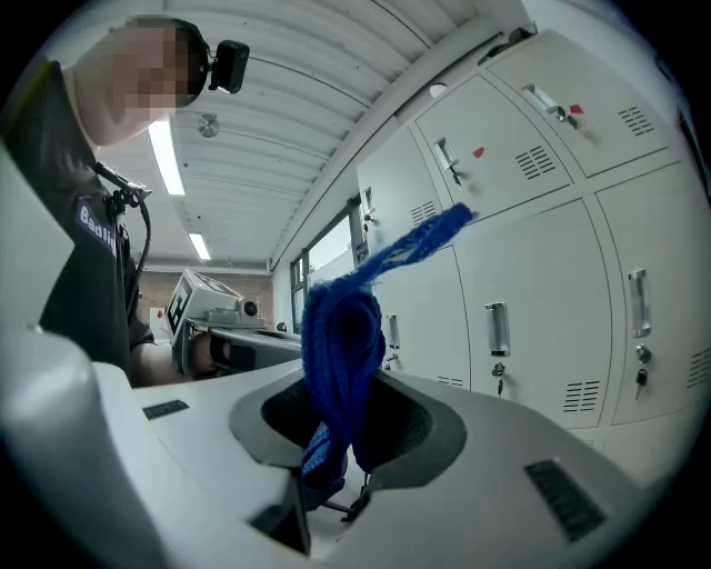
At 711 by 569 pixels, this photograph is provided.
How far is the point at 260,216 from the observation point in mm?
2375

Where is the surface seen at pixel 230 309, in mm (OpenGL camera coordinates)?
(-130, -32, -155)

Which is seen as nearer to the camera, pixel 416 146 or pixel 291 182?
pixel 416 146

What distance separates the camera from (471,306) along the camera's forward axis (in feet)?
1.041

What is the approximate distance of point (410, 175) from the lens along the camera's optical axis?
439mm

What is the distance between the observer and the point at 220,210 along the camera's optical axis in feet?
6.424

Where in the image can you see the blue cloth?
(344, 335)

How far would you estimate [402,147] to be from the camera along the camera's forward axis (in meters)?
0.458

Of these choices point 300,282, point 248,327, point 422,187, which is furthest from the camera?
point 300,282

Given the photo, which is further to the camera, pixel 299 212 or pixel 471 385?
pixel 299 212

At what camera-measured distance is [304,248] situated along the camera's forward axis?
3341mm

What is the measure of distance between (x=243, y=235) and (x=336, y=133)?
2428mm

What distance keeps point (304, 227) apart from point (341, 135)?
5.013ft

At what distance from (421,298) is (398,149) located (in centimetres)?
48.8

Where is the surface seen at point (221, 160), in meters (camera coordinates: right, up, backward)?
(-1.342, 1.213, -1.236)

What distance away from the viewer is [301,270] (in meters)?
3.452

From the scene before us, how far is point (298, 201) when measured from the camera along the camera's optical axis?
7.376 feet

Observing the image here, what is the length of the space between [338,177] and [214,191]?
1548 millimetres
